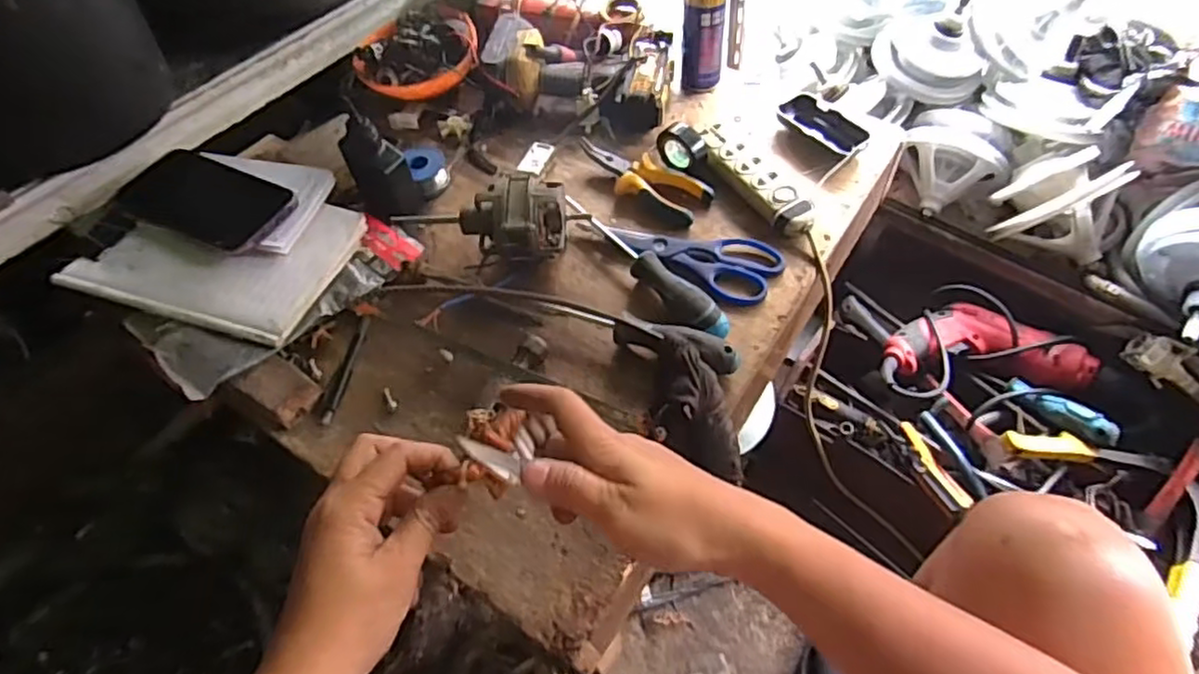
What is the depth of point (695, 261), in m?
0.665
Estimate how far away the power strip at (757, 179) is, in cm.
72.0
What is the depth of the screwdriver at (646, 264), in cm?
65.2
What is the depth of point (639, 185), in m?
0.718
